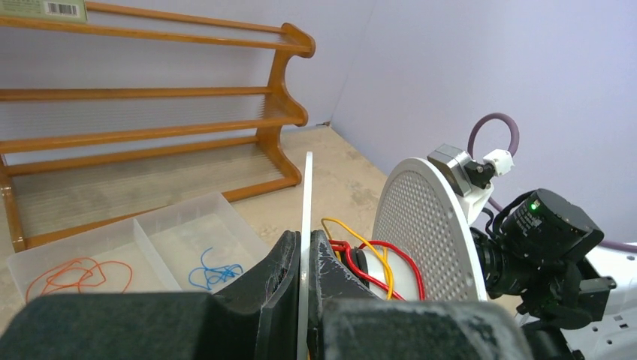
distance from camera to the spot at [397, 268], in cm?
About 17.4cm.

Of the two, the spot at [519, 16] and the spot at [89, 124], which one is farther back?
The spot at [519, 16].

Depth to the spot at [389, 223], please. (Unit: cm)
About 21.0cm.

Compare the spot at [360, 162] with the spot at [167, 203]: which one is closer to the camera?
The spot at [167, 203].

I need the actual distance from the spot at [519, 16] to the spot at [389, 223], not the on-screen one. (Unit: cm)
About 67.0cm.

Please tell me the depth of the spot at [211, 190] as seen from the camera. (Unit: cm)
About 65.7cm.

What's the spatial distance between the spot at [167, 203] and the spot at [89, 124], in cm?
About 18.4cm.

